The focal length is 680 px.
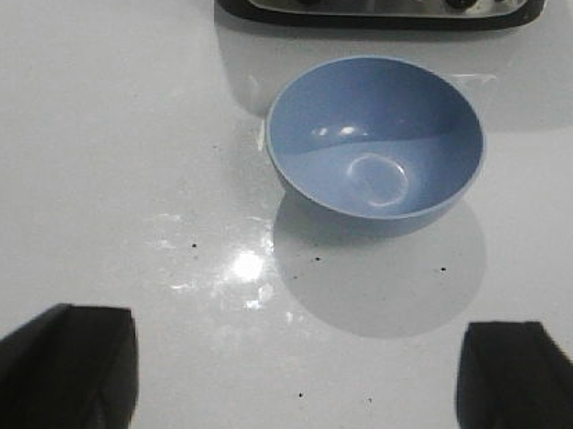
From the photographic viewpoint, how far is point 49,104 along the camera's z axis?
0.509 m

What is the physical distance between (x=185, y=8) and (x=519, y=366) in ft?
1.736

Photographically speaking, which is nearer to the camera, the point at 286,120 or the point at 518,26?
the point at 286,120

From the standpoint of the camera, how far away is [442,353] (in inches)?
15.33

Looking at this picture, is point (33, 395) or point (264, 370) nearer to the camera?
point (33, 395)

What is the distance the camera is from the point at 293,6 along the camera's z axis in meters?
0.520

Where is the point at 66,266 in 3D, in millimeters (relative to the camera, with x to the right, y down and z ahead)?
(-135, 32, 425)

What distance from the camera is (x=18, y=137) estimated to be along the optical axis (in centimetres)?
48.9

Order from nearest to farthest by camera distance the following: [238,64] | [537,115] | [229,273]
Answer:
[229,273] < [537,115] < [238,64]

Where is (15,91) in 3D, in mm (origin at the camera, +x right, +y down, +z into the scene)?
(-202, -92, 516)

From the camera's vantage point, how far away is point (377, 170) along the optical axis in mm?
462

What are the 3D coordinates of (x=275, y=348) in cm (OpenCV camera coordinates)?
(-0.6, 7.7, 39.2)

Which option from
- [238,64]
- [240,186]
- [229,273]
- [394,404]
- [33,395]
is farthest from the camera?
[238,64]

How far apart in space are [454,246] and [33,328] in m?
0.361

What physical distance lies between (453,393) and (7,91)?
38.4 cm

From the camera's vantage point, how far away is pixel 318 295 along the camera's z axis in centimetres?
41.2

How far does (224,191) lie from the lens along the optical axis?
0.461 metres

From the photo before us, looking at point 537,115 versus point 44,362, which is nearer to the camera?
point 44,362

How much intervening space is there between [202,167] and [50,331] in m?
0.373

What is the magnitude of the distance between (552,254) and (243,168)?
21.2 cm

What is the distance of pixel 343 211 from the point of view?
375 mm

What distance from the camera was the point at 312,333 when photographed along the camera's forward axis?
39.8 centimetres

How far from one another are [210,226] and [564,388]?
363 mm
